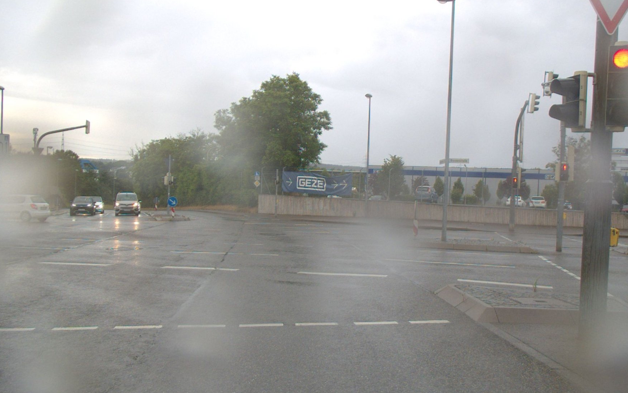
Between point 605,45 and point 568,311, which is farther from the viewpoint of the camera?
point 568,311

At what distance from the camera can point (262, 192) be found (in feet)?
160

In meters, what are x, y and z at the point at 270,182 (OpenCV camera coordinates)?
(-3.78, -1.13, 50.40)

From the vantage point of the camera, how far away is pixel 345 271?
12031 mm

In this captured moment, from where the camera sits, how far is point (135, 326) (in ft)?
22.5

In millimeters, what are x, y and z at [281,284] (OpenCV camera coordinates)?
(-572, 1461, 10131)

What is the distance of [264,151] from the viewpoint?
170 ft

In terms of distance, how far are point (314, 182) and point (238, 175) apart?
1902 centimetres

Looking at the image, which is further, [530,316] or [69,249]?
[69,249]

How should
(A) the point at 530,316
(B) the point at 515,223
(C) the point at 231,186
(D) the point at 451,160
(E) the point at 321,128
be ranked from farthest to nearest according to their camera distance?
1. (C) the point at 231,186
2. (E) the point at 321,128
3. (B) the point at 515,223
4. (D) the point at 451,160
5. (A) the point at 530,316

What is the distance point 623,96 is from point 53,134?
4169 cm

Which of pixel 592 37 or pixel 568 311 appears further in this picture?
pixel 568 311

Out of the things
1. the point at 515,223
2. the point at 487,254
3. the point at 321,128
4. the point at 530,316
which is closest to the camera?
the point at 530,316

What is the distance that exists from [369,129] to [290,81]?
38.2 feet

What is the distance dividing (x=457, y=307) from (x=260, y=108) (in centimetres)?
4277

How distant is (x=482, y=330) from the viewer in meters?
6.83

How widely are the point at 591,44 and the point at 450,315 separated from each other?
3.54 m

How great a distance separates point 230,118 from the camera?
58679 millimetres

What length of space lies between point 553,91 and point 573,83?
0.22 metres

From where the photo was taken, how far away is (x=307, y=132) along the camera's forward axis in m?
48.2

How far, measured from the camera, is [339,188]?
1633 inches

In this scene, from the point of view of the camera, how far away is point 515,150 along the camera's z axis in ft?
102

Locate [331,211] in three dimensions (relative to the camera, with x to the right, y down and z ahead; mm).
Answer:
(1250, 1042, 41838)
